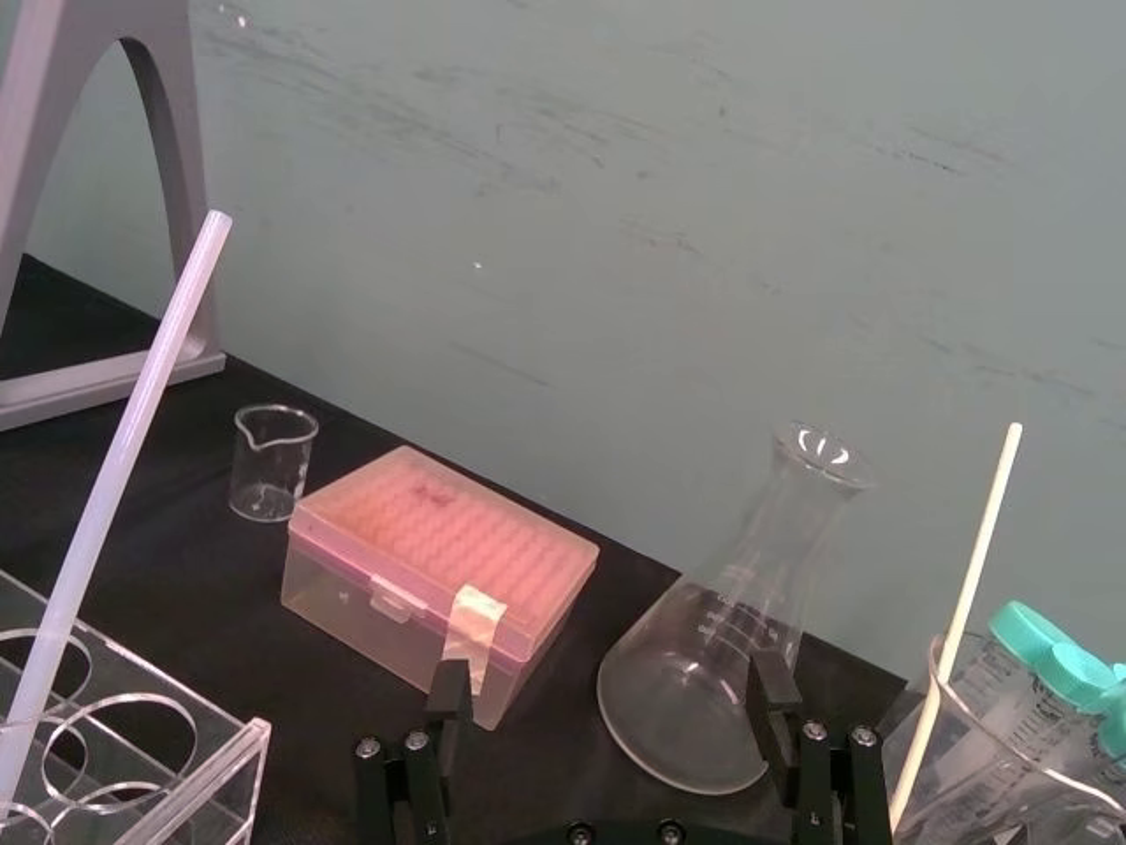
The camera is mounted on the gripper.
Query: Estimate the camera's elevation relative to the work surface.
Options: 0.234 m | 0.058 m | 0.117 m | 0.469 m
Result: 0.234 m
